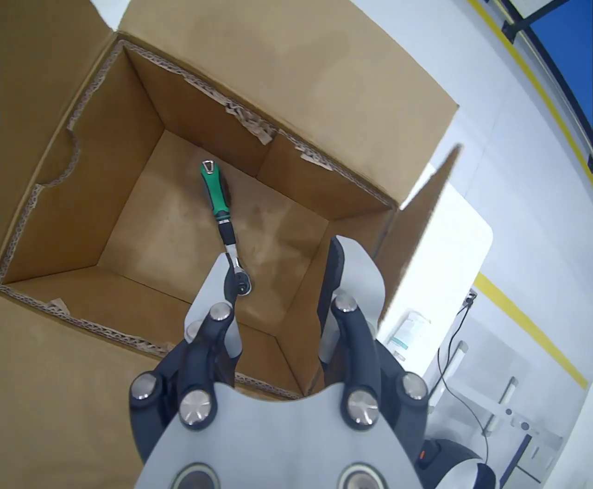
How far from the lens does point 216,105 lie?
20.9 cm

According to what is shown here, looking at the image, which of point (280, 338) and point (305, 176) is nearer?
point (305, 176)

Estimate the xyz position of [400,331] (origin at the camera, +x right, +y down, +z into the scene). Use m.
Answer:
(0.207, 0.177, 0.430)

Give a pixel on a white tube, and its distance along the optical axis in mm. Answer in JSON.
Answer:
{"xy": [409, 328], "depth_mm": 421}

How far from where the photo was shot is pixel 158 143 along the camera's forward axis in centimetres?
31.7

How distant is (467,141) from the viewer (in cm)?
131.7

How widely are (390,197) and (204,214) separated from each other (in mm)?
259

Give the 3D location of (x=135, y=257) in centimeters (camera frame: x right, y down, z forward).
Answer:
(-22.6, 2.5, 31.6)

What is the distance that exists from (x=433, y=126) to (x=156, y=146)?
0.359 metres

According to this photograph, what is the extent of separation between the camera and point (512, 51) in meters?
1.424

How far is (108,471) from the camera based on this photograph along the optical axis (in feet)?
0.497

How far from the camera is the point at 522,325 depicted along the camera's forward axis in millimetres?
1468

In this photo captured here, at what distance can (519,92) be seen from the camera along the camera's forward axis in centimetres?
144.0

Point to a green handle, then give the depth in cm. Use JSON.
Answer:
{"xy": [221, 214], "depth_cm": 32.5}

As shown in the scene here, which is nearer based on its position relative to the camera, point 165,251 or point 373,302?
point 373,302

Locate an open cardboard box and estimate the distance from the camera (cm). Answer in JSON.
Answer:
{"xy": [297, 83], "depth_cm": 20.8}

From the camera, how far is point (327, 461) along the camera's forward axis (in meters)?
0.049

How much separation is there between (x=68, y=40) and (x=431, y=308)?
62.1 centimetres

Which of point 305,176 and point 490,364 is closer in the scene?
point 305,176

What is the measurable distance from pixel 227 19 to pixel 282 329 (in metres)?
0.390
